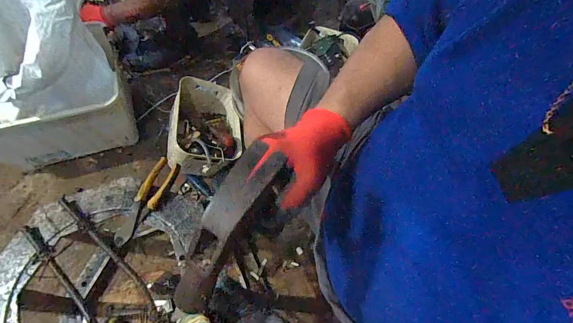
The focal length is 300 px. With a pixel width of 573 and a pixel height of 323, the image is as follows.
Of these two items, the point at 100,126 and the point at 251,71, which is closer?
the point at 251,71

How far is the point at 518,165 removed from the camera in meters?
0.321

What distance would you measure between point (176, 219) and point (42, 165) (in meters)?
0.678

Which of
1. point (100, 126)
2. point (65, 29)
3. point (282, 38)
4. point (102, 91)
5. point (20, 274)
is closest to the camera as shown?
point (20, 274)

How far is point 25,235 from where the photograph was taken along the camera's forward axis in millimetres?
523

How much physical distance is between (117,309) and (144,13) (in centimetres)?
94.6

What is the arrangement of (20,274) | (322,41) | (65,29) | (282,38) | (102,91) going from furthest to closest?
(282,38) > (322,41) > (102,91) > (65,29) > (20,274)

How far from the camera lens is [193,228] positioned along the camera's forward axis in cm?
54.3

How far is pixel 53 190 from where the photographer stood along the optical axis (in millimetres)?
916

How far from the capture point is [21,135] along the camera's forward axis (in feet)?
2.643

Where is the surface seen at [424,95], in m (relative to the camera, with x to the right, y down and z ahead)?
(0.167, -0.080, 0.360)

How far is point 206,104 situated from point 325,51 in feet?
1.615

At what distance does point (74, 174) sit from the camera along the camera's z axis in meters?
0.948

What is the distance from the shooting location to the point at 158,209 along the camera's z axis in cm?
55.7

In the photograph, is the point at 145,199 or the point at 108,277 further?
the point at 108,277

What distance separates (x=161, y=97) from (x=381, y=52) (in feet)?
2.939

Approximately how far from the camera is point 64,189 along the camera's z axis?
92.9cm

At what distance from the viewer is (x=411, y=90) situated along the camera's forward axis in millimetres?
363

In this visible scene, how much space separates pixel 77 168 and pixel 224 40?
2.438ft

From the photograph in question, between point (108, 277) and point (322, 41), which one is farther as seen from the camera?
point (322, 41)

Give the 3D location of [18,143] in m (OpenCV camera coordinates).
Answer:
(-0.747, -0.050, 0.827)

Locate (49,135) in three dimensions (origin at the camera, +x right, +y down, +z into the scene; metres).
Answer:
(-0.668, -0.072, 0.838)

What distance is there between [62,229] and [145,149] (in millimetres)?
525
